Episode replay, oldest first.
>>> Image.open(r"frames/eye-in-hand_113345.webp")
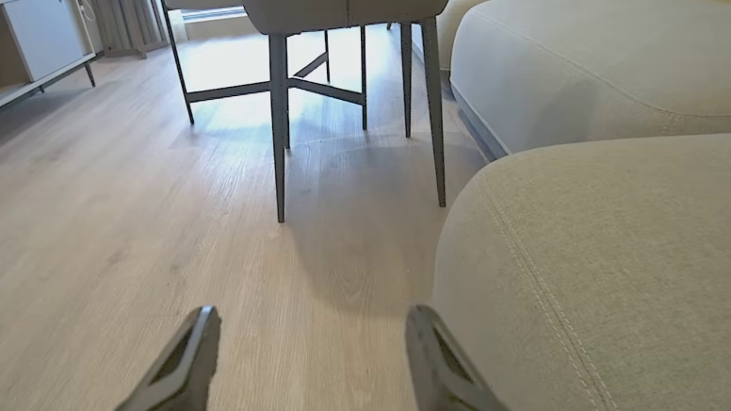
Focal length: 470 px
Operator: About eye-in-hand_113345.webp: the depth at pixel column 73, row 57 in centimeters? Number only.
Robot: 218.8
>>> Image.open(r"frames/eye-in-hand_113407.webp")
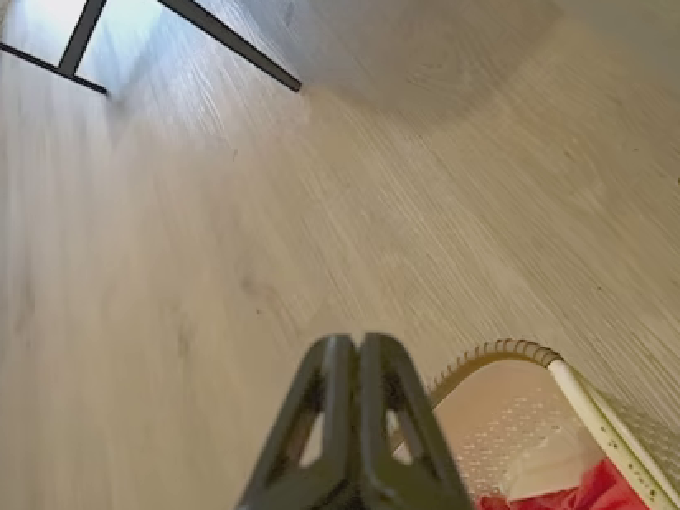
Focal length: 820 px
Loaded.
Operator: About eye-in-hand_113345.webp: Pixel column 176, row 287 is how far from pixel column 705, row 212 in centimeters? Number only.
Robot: 83.6
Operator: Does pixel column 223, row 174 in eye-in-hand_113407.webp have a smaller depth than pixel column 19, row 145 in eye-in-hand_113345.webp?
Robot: yes
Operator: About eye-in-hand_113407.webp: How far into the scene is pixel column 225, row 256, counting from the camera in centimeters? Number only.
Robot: 114.6
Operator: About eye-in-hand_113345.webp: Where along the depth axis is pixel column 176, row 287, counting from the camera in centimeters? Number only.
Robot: 89.3
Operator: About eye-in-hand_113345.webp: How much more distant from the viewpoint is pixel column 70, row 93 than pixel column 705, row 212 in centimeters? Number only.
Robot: 211.7
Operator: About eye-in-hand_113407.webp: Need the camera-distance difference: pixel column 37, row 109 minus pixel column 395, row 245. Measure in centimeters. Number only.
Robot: 162.5
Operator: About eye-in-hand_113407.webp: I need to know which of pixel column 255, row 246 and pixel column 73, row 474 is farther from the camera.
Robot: pixel column 73, row 474
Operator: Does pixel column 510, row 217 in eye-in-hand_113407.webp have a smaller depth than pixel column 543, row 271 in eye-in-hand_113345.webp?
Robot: no
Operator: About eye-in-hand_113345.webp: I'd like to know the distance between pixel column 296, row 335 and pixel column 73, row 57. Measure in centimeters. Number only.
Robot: 216.6
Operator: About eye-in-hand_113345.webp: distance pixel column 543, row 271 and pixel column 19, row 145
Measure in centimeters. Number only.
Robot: 212.3
